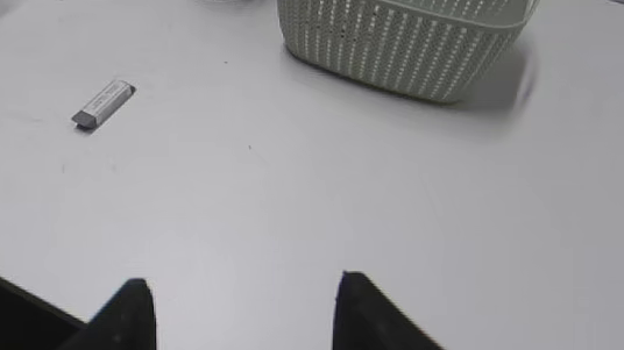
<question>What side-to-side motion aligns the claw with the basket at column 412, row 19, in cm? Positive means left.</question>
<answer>-12.8</answer>
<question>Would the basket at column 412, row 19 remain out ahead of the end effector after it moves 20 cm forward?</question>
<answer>yes</answer>
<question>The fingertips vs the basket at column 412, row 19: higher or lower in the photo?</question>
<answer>lower</answer>
